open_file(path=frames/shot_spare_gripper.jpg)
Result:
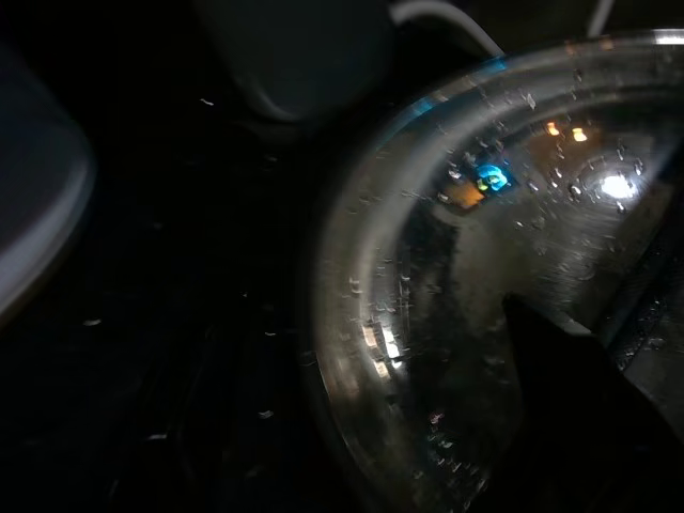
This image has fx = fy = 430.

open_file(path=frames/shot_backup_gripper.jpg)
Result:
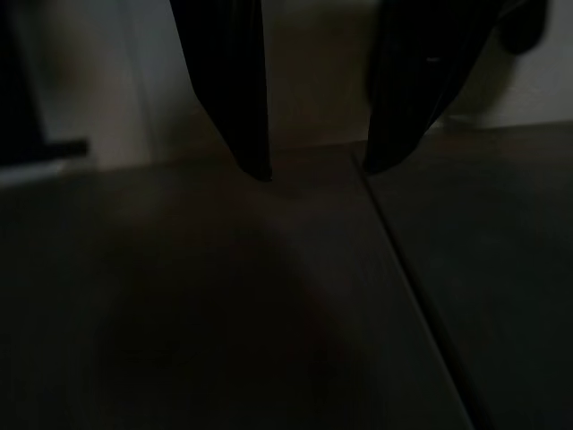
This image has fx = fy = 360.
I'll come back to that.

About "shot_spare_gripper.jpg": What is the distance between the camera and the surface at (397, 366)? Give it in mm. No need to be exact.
133 millimeters
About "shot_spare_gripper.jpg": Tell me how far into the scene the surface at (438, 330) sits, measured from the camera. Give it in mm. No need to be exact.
140 millimeters
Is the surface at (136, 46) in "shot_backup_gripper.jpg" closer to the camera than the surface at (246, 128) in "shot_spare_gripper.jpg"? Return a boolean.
false
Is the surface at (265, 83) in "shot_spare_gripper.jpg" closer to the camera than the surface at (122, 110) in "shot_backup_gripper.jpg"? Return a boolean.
true
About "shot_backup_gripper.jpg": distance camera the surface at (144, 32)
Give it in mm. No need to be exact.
614 millimeters
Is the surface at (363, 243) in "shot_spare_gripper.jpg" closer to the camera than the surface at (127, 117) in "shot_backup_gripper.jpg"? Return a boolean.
true
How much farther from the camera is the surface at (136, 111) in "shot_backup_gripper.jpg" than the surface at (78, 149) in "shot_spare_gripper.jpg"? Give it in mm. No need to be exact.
367 millimeters
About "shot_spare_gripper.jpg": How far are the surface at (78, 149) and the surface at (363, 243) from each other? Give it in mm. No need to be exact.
244 millimeters
